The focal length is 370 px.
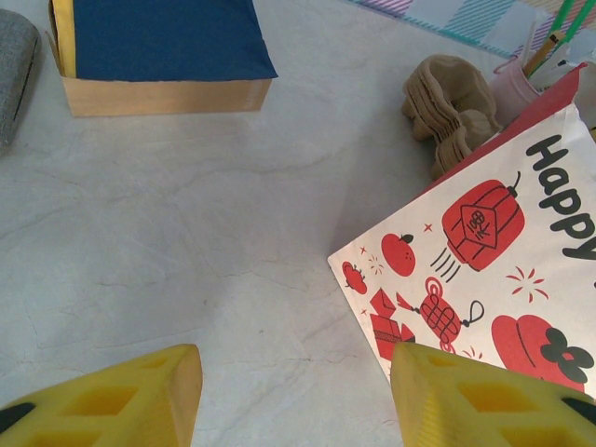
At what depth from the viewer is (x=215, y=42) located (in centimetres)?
41.8

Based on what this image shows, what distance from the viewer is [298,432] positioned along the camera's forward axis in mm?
327

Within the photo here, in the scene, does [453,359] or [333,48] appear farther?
[333,48]

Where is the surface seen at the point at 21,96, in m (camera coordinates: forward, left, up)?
(0.338, 0.253, 0.120)

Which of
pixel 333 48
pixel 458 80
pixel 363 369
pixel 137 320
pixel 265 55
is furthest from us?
pixel 333 48

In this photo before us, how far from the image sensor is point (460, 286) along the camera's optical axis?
0.817 ft

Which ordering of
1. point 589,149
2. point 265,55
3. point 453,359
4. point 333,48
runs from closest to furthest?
point 453,359 → point 589,149 → point 265,55 → point 333,48

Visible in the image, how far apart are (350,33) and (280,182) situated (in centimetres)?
31.1

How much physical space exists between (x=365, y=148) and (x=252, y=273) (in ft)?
0.77

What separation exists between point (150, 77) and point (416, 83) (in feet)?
1.08

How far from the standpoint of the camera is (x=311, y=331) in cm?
36.8

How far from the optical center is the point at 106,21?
0.39 m

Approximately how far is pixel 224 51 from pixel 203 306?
11.17 inches

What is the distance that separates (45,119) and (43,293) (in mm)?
174

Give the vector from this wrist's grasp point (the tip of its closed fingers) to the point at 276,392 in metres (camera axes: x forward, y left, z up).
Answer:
(0.241, 0.016, -0.119)

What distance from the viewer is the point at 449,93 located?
0.52 metres

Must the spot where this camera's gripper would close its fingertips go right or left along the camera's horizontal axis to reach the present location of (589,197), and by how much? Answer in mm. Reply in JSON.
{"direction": "right", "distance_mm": 140}

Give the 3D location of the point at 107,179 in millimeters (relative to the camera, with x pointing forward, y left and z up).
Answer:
(355, 181, 44)

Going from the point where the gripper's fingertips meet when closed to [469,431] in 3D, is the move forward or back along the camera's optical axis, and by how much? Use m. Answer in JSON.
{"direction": "back", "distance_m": 0.037}

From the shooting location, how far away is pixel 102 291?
1.041 ft

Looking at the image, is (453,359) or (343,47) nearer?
(453,359)

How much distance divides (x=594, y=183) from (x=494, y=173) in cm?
5.1

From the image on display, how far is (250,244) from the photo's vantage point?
381mm

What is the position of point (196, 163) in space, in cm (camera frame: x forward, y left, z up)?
(39.5, 10.4, 6.6)

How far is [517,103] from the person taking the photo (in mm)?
497

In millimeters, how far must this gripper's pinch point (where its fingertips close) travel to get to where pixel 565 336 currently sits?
177

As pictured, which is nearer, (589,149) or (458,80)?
(589,149)
